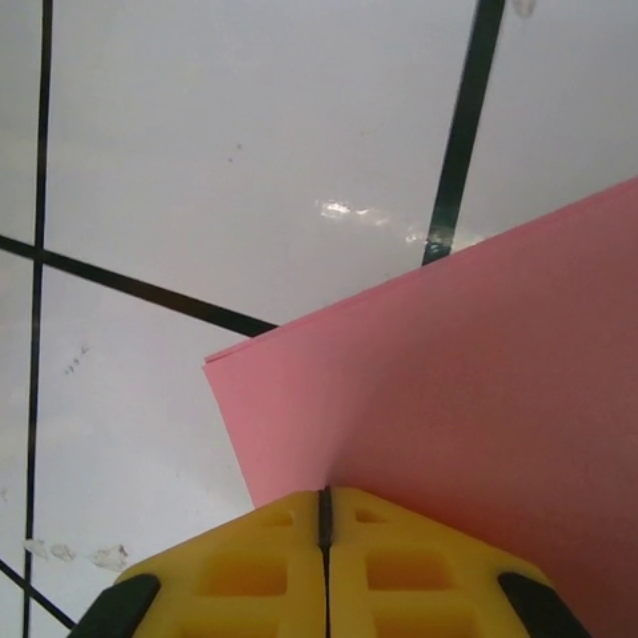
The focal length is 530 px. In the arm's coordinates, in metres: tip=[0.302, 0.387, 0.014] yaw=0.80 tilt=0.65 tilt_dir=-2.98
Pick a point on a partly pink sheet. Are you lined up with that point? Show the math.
Partly pink sheet: at (536, 389)
Where the gripper would land, going straight down: (333, 514)
Gap right in the image ≈ 0.034 m
Gap up in the image ≈ 0.026 m
Image right, in the arm's axes = (cos(yaw), sin(yaw)) = (cos(0.80), sin(0.80)) = (0.697, 0.717)
Image up, in the arm's axes = (-sin(yaw), cos(yaw)) = (-0.717, 0.697)
Move = gap right × image right + gap up × image up = 0.034 × (0.697, 0.717) + 0.026 × (-0.717, 0.697) = (0.005, 0.042) m
Goal = tip + move = (0.302, 0.387) + (0.005, 0.042) = (0.307, 0.429) m
Distance to move = √(0.005² + 0.042²) = 0.042 m
Lined up (within 0.02 m)? 0.042 ≥ 0.02, so no
